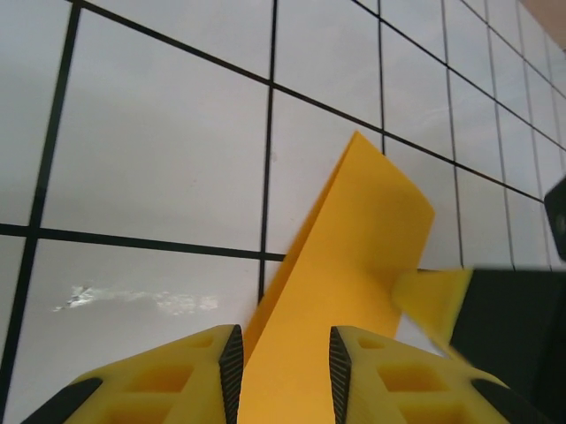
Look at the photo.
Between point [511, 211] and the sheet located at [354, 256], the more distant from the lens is point [511, 211].
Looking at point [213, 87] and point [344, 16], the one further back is point [344, 16].
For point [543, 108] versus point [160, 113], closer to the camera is point [160, 113].
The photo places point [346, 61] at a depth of 24.7 centimetres.
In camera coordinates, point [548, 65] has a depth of 53.1 centimetres.
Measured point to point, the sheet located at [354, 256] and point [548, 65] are 54.3 centimetres apart.
